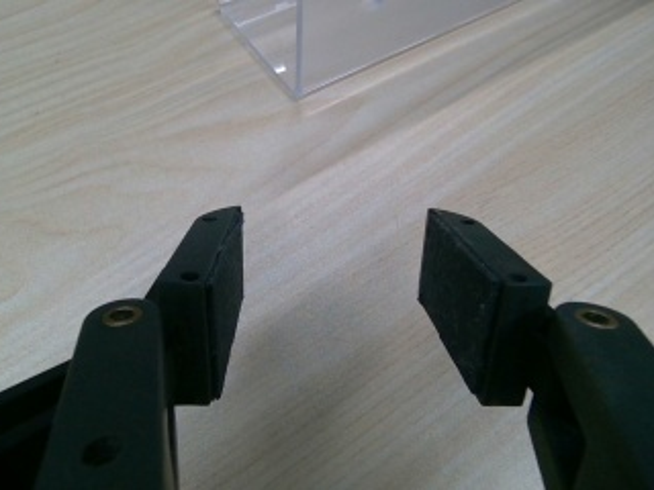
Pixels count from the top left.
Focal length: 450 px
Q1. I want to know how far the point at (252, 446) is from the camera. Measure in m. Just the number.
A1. 0.110

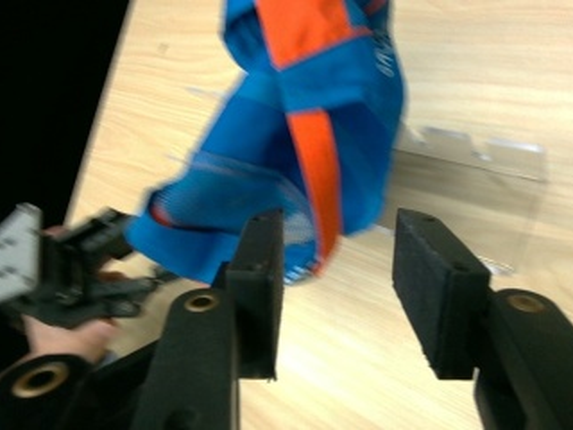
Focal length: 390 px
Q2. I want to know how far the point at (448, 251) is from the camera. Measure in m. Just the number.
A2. 0.077

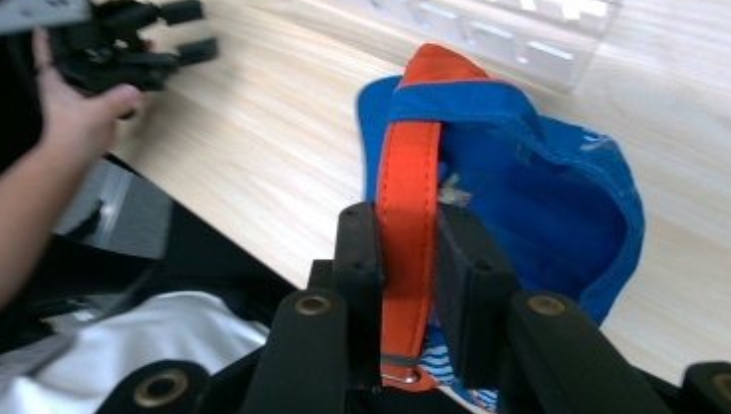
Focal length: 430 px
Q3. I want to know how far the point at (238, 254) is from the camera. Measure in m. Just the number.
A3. 0.512

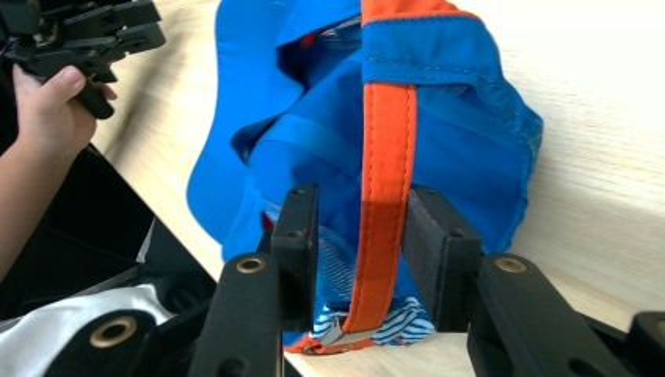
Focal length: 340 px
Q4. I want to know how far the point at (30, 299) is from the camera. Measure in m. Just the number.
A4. 0.459

